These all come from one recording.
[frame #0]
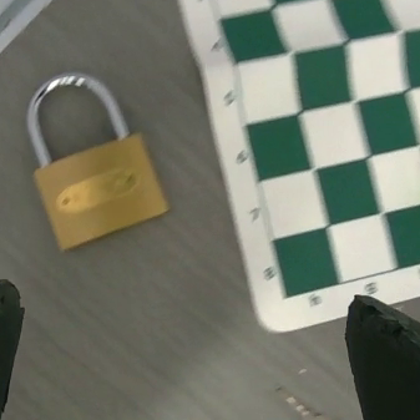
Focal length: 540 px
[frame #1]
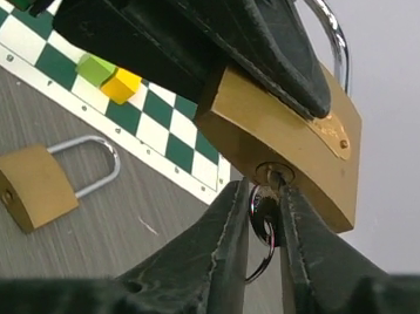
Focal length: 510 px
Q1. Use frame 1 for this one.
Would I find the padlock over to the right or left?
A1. left

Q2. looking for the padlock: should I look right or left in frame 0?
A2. left

